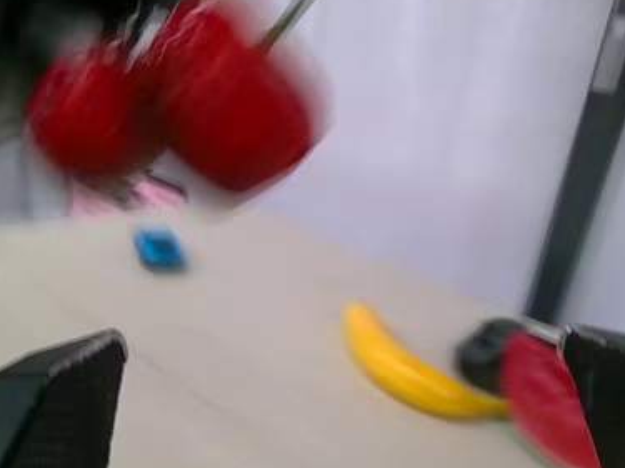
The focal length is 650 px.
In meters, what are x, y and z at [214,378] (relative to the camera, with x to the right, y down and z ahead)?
(-0.074, 0.109, 0.484)

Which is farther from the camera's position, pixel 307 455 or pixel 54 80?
pixel 307 455

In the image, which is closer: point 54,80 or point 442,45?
point 54,80

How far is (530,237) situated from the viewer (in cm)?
85.9

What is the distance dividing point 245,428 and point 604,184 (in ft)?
1.85

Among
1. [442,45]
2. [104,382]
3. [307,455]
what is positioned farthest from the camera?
[442,45]

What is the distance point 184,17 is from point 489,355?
0.47m

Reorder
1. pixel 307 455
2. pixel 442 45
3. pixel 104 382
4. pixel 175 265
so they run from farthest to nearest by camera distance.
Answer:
pixel 442 45, pixel 175 265, pixel 307 455, pixel 104 382

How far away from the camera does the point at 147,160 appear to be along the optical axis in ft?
0.36

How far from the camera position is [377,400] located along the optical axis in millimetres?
486

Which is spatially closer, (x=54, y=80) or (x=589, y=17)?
(x=54, y=80)

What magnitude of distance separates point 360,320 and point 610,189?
0.41m

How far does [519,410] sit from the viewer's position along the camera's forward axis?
1.524 feet

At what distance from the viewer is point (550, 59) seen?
0.83 meters

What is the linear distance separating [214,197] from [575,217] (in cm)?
78.0

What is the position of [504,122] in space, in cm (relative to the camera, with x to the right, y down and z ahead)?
(24.8, -14.3, 87.3)

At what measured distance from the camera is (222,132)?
0.316 feet

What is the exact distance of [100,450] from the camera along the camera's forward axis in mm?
85

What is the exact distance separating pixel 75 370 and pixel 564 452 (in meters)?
0.42

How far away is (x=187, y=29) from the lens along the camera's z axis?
9.7 cm

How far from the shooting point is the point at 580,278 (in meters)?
0.83

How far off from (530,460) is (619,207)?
0.46 metres

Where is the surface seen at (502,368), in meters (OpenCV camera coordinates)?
(0.150, 0.106, 0.512)
